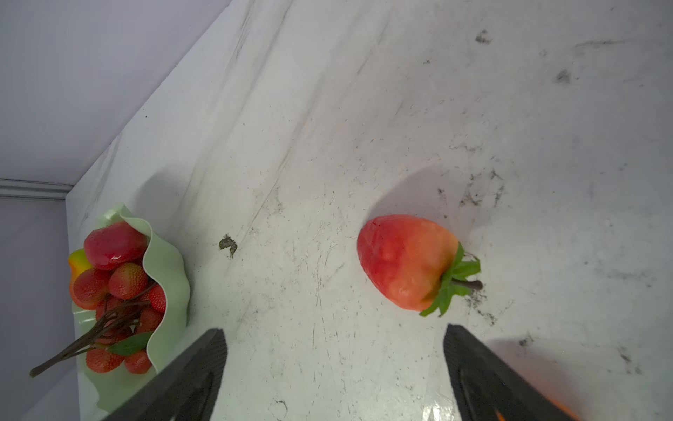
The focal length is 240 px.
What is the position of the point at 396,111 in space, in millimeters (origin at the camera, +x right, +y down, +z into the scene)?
(53, -71, 194)

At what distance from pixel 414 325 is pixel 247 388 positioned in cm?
20.0

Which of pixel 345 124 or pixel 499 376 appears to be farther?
pixel 345 124

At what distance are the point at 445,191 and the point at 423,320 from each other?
0.092m

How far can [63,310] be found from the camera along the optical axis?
529mm

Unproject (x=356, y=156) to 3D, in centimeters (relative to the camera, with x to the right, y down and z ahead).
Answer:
(2.1, -3.9, 21.0)

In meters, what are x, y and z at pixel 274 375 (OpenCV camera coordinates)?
(-0.059, 0.165, 0.241)

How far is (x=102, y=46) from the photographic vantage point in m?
0.332

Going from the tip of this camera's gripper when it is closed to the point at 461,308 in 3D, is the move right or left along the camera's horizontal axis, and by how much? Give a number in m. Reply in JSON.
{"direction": "right", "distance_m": 0.092}

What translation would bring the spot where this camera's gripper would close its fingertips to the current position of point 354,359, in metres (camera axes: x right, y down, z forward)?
(0.020, 0.074, 0.107)

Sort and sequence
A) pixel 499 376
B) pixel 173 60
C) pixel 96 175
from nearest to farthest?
pixel 499 376, pixel 173 60, pixel 96 175

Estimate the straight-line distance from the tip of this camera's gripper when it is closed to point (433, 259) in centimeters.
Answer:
7.4

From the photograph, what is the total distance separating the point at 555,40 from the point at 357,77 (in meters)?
0.135

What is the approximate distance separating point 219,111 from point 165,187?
0.480ft

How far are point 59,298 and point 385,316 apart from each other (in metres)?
0.749

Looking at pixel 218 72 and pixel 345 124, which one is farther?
pixel 218 72

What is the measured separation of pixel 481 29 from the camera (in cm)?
16.8

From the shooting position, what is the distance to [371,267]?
0.160 m

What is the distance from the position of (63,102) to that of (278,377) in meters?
0.529

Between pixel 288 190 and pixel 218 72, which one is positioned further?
pixel 218 72

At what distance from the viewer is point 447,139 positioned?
0.176 metres

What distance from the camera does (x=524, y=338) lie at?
148 millimetres

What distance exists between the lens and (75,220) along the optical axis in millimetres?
529

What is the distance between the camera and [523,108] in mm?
155

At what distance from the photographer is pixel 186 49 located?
0.370 meters

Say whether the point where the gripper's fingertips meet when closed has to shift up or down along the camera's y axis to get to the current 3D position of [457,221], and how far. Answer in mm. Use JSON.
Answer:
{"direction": "up", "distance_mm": 38}

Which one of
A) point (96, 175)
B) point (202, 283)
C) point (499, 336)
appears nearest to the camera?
point (499, 336)
